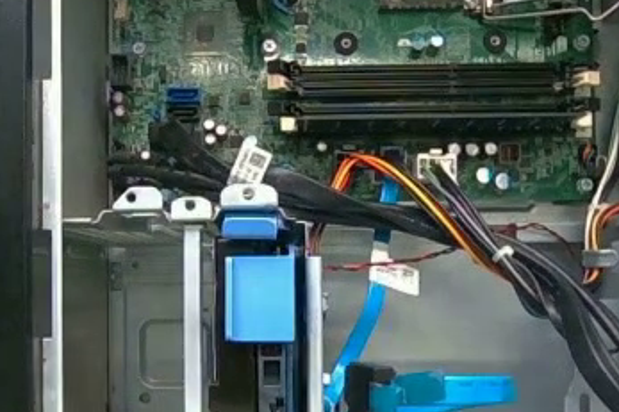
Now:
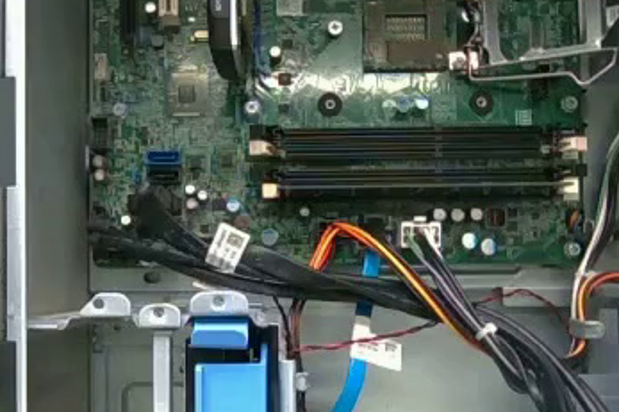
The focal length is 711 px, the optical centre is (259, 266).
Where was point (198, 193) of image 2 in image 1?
[217, 128]
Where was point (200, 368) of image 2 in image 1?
[230, 260]
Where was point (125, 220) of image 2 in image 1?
[145, 155]
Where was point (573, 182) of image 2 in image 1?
[586, 116]
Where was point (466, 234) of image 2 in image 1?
[481, 169]
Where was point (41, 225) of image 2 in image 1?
[67, 146]
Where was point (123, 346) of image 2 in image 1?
[141, 284]
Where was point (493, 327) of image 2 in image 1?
[509, 249]
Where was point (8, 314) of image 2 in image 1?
[43, 203]
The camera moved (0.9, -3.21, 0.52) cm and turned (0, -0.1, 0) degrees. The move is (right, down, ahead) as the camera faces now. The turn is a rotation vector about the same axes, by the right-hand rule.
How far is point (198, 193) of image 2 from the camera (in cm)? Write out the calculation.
In image 1: (217, 128)
Lens distortion: small
Without the rotation = (217, 128) rotated by (0, 0.1, 0) degrees = (218, 128)
Shift in y = 128 - 193 = -65 px
Pixels from centre = 128 - 266 = -138 px
Depth = (focal length · move down - pixels from centre · move ahead) / shift = (711 · (-3.21) - (-138) · 0.52) / (-65) = (-2282.31 - (-71.76)) / (-65) = -2210.55 / (-65) = 34.0 cm
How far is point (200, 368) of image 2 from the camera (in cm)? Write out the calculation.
In image 1: (230, 260)
Lens distortion: small
Without the rotation = (230, 260) rotated by (0, 0.1, 0) degrees = (231, 260)
Shift in y = 260 - 368 = -108 px
Pixels from centre = 260 - 266 = -6 px
Depth = (focal length · move down - pixels from centre · move ahead) / shift = (711 · (-3.21) - (-6) · 0.52) / (-108) = (-2282.31 - (-3.12)) / (-108) = -2279.19 / (-108) = 21.1 cm
